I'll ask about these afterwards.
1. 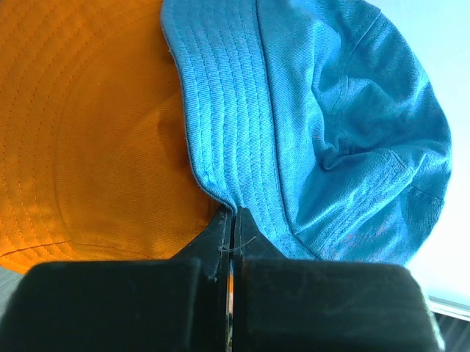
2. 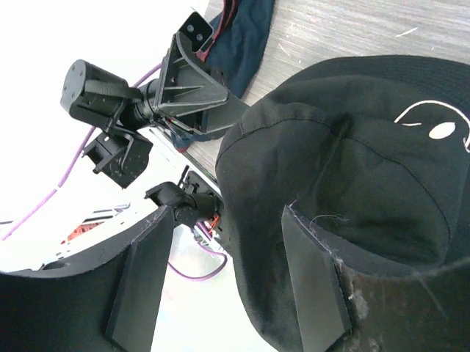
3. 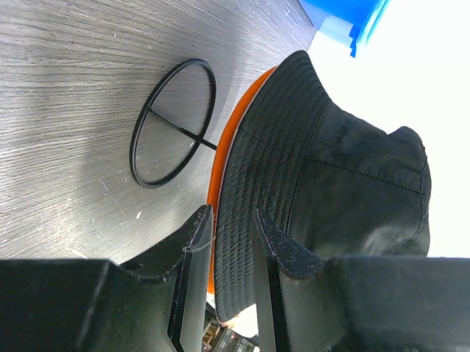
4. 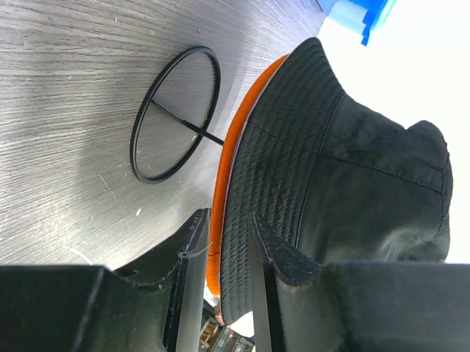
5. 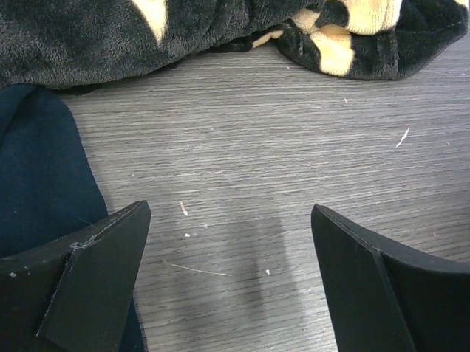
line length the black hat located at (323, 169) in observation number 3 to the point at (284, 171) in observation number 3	3 cm.
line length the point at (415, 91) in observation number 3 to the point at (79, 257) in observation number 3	84 cm.
